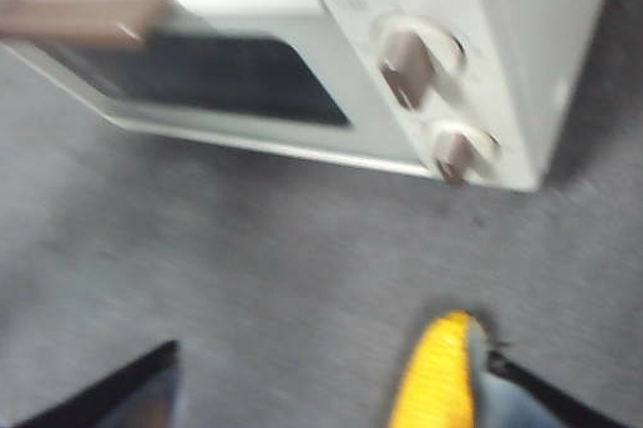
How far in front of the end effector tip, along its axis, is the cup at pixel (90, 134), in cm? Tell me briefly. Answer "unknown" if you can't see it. unknown
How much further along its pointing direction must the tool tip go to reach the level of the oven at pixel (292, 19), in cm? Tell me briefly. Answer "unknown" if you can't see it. 14.2 cm more.
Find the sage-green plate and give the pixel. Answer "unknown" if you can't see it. unknown
